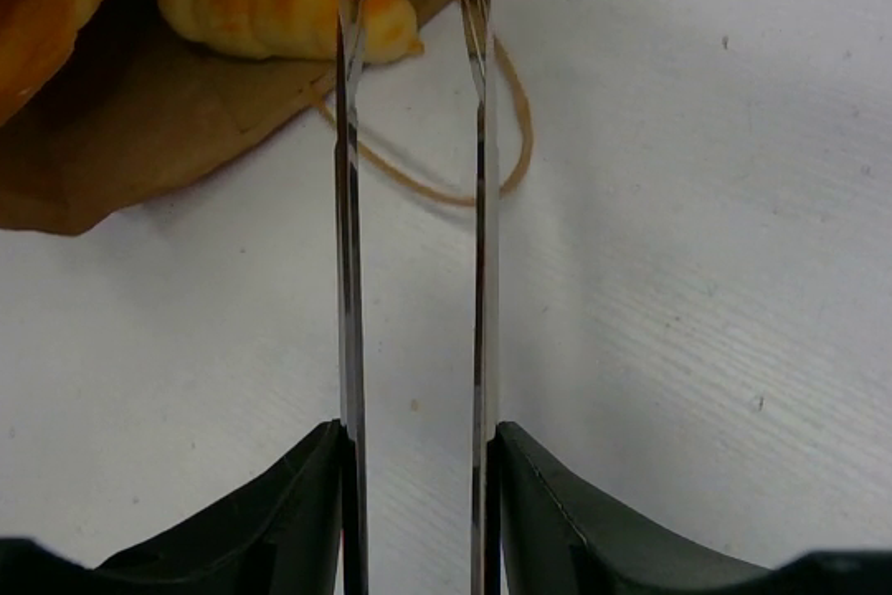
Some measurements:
Query: The arm sets a ruler down so it separates the tan loop handle @ (x=522, y=113) from the bread @ (x=9, y=0). Which side of the ruler is the tan loop handle @ (x=522, y=113) on in the image, right or left? Format: JSON
Result: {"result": "right"}
Query: If the image were rotated 180 degrees, which side of the tan loop handle @ (x=522, y=113) would the bread @ (x=9, y=0) be on, left or right? Format: JSON
Result: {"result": "right"}
